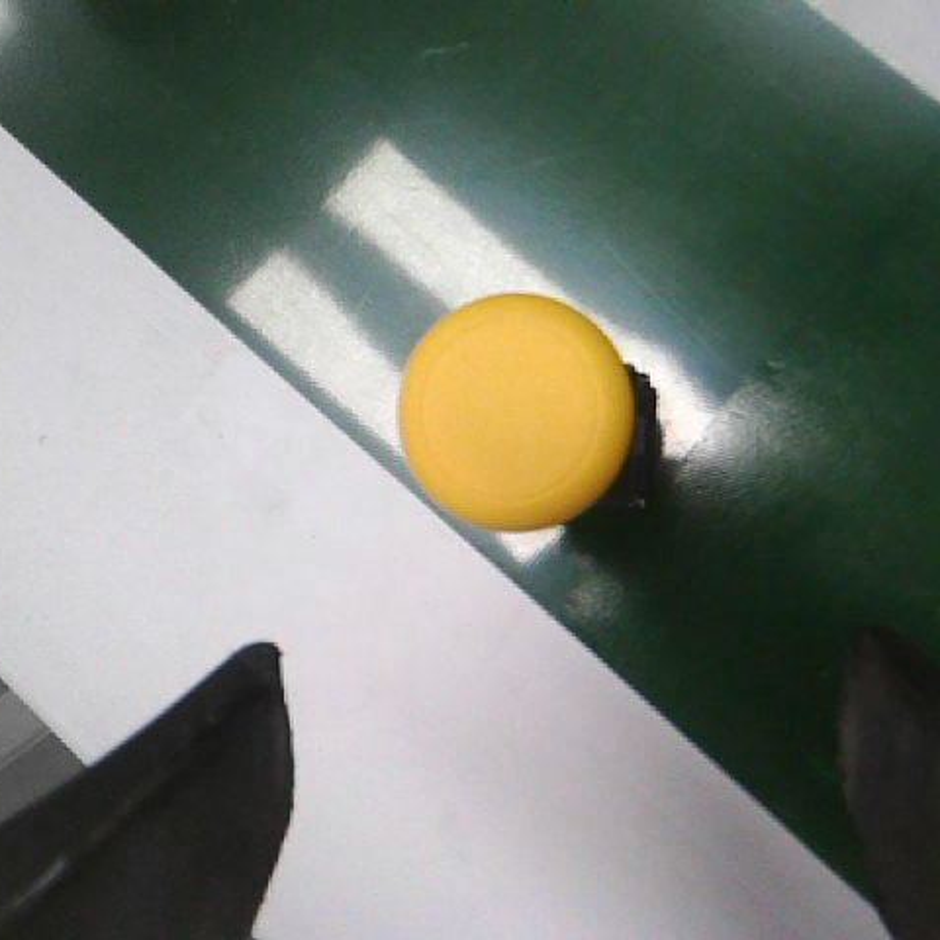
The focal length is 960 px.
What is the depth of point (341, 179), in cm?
23.6
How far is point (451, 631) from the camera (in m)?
0.298
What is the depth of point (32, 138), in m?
0.248
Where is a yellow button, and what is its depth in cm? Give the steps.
Position in the image: (516, 392)
Opposite edges: (400, 412), (635, 412)
Span in the image = 635 - 400 = 235 px
Physical span ~ 3.2 cm
Depth = focal length * physical span / span in the image = 960 * 3.2 / 235 = 13.1 cm
